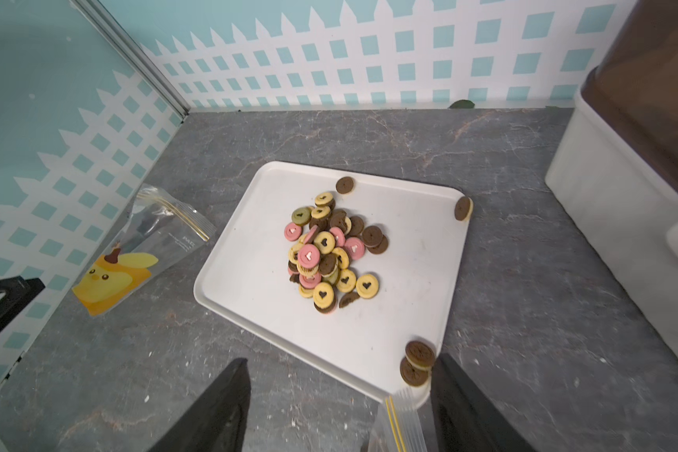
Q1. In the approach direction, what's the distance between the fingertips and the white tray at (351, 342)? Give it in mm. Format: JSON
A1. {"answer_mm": 176}

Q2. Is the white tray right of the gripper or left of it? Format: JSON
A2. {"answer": "right"}

